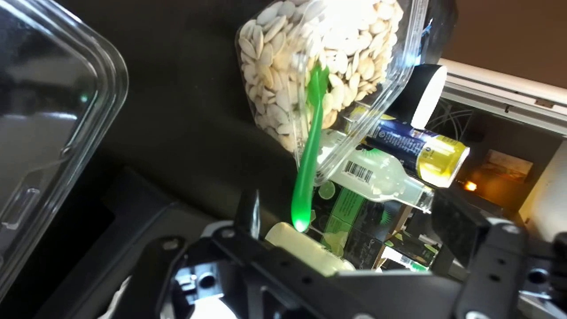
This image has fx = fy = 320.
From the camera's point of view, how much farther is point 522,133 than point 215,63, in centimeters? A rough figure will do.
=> about 526 cm
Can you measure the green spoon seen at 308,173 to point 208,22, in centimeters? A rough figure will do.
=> about 11 cm
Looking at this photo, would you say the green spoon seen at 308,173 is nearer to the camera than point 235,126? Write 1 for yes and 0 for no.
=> 1
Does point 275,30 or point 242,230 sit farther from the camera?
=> point 275,30
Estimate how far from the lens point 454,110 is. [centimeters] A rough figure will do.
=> about 508 cm
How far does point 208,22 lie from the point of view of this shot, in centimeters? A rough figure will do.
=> about 20 cm
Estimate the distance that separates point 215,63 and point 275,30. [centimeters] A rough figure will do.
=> about 4 cm
